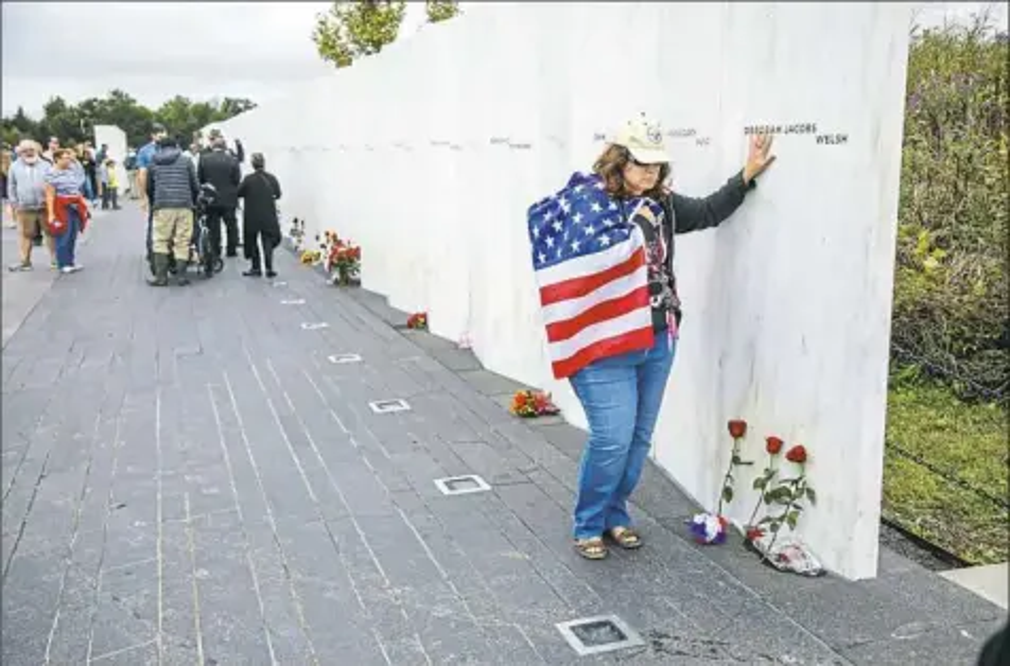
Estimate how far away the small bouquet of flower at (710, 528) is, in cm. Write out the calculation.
Edges: (689, 527), (726, 527)
Physical size ≈ 15.4 cm
Apparent size = 726 − 689 = 37 px
Focal length ≈ 1050 px
Distance = focal length × physical size / apparent size = 1050 × 15.4 / 37 = 437.0 cm
